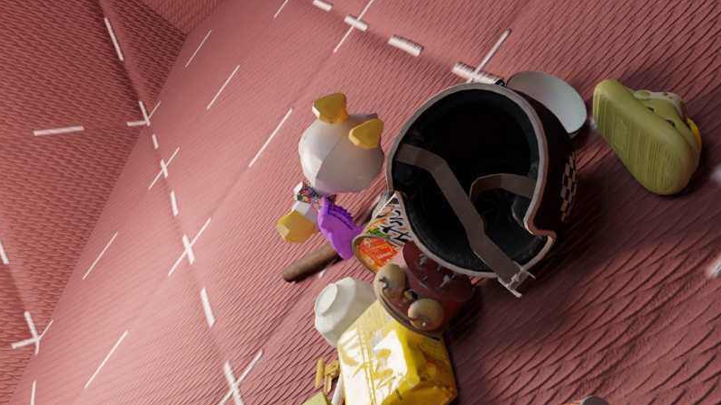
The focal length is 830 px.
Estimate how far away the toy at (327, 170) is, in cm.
140.3
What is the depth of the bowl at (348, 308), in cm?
129.4
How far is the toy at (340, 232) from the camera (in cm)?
132.4
